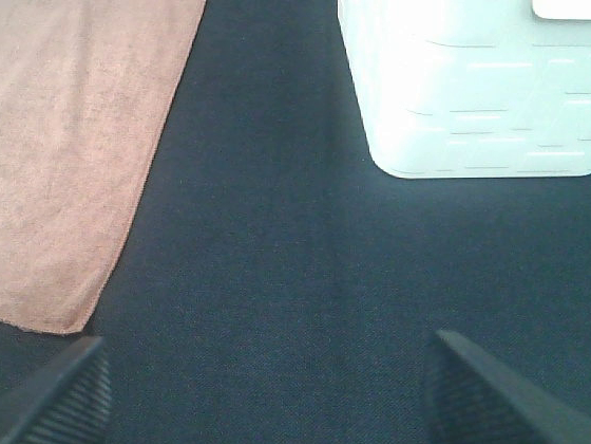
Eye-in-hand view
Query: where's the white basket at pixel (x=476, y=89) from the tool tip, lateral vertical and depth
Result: 16.0 cm right; 3.4 cm up; 29.3 cm forward
